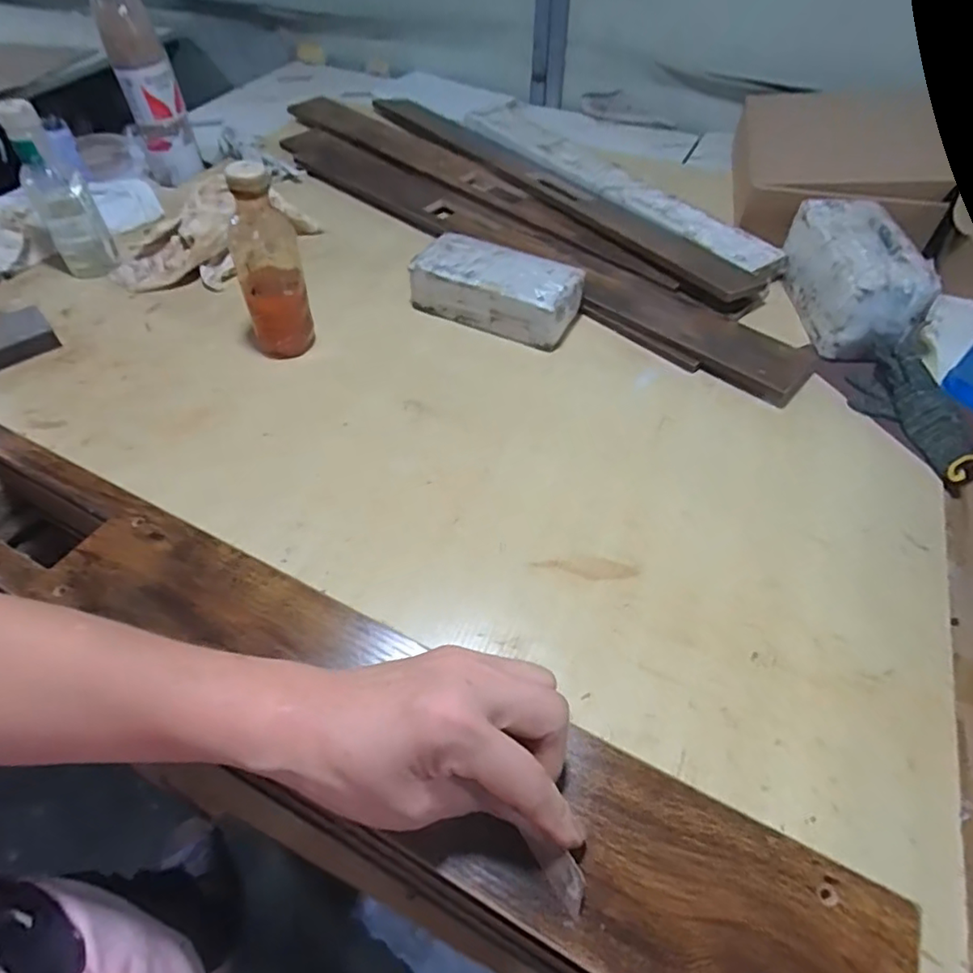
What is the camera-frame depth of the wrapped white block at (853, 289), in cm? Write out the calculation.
Edge pixels: (860, 199), (860, 359)
Real span across the line of sight ≈ 20.1 cm
Span in pixels = 359 - 199 = 160 px
Focal length ≈ 580 px
Distance = focal length * real span / span in pixels = 580 * 20.1 / 160 = 72.9 cm
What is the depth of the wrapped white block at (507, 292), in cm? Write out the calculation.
Edge pixels: (409, 264), (577, 313)
Real span across the line of sight ≈ 22.3 cm
Span in pixels = sqrt((577 - 409)^2 + (313 - 264)^2) = 175 px
Distance = focal length * real span / span in pixels = 580 * 22.3 / 175 = 73.9 cm
